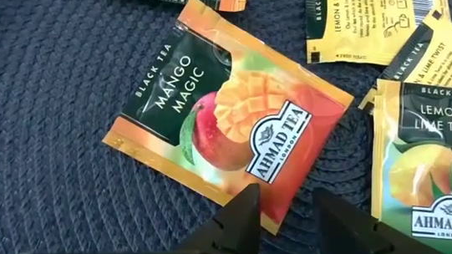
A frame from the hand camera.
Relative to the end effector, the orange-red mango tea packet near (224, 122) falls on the left.
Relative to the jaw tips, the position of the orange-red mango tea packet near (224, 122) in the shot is higher.
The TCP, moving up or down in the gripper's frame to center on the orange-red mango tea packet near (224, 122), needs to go 3.0 centimetres up.
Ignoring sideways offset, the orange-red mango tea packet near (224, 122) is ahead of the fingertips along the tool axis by 0.6 centimetres.
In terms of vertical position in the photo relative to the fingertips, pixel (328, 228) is further down.
